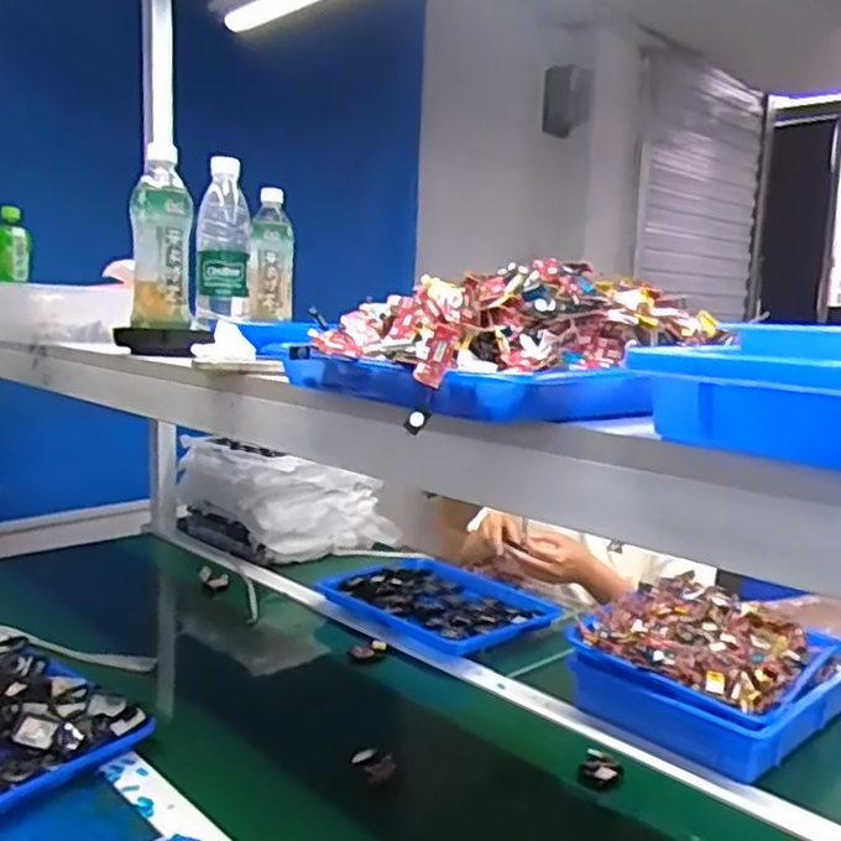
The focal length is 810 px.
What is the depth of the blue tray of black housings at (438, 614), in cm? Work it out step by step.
Endpoints: (317, 583), (561, 614)
Actual size ≈ 38.9 cm
Size in pixels = √((561 − 317)² + (614 − 583)²) = 246 px
Distance from the camera = focal length × actual size ÷ size in pixels = 810 × 38.9 ÷ 246 = 128.1 cm
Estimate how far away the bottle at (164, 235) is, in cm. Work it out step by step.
Endpoints: (161, 144), (161, 328)
Actual size ≈ 19.9 cm
Size in pixels = 328 − 144 = 184 px
Distance from the camera = focal length × actual size ÷ size in pixels = 810 × 19.9 ÷ 184 = 87.6 cm
